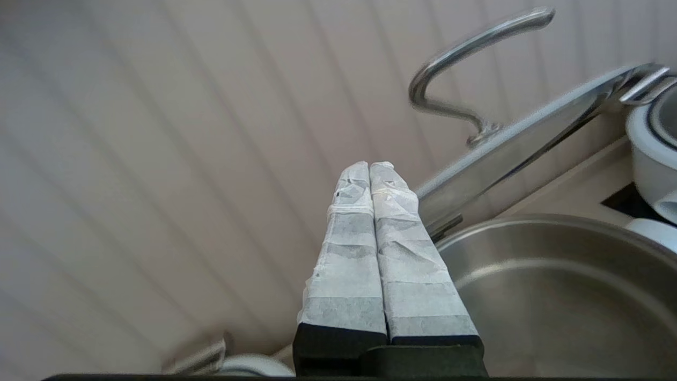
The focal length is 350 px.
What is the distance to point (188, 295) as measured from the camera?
0.528 meters

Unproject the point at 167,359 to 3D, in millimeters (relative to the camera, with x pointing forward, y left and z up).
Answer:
(548, 271, -268)

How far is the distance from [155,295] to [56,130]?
0.259 m

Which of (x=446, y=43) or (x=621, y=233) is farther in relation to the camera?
(x=446, y=43)

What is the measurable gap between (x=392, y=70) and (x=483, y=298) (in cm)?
34.1

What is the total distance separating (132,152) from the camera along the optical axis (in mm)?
425

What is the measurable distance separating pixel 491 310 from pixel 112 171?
52.7 centimetres

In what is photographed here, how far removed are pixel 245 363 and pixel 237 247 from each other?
0.522ft

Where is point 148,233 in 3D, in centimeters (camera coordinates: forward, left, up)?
(47.2, 25.7, -5.9)

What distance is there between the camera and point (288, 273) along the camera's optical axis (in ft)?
1.853

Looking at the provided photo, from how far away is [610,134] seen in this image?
612 mm

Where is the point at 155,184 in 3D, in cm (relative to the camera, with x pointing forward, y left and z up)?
(44.7, 23.4, 0.8)

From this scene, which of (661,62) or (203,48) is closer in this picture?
(203,48)

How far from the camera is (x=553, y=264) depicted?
46.8 centimetres

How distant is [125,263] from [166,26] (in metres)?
0.316

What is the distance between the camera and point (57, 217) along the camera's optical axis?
0.434m

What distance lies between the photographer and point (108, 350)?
530mm

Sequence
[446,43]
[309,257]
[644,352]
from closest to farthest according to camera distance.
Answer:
[644,352]
[446,43]
[309,257]

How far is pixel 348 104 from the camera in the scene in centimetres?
47.5

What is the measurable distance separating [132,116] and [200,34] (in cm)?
12.5

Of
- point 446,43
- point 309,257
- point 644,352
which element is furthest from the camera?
point 309,257

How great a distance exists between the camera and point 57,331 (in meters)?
0.498

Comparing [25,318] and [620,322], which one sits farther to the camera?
[25,318]
